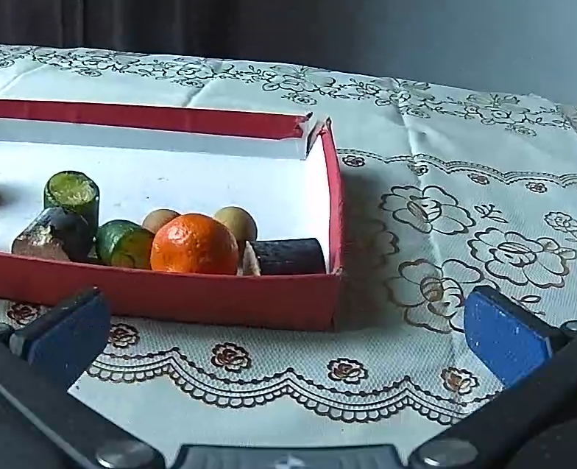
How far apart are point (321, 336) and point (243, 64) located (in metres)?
0.457

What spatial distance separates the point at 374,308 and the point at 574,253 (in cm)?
16.0

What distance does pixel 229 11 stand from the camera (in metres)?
1.309

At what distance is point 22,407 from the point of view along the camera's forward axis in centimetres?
6.7

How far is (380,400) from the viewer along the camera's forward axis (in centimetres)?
22.8

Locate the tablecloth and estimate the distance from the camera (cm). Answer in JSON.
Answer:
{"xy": [514, 260], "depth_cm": 32.7}

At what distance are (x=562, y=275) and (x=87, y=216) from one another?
28.4cm

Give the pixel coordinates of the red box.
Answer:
(71,280)

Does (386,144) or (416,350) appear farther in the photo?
(386,144)

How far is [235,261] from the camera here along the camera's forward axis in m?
0.259

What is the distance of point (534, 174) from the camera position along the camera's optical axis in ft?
1.460

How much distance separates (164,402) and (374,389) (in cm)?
8.9

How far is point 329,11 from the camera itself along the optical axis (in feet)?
3.914

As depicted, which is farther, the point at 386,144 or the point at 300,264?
the point at 386,144

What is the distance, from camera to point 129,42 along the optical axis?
1.038 m

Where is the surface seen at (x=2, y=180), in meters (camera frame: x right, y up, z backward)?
(-0.198, 0.032, -0.344)

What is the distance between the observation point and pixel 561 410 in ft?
0.225

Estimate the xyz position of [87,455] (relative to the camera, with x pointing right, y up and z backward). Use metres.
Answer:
(-0.024, -0.027, -0.059)

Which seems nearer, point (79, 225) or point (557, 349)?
point (557, 349)
